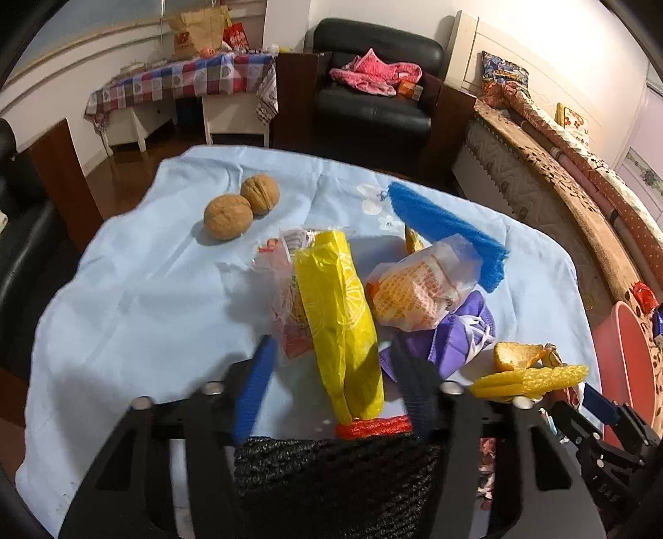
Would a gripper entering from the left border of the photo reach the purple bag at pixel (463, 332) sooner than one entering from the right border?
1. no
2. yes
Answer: 1
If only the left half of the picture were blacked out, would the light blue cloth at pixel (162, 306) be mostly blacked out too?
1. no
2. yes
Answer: 2
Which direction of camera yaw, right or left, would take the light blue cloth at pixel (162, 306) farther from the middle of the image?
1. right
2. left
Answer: 1
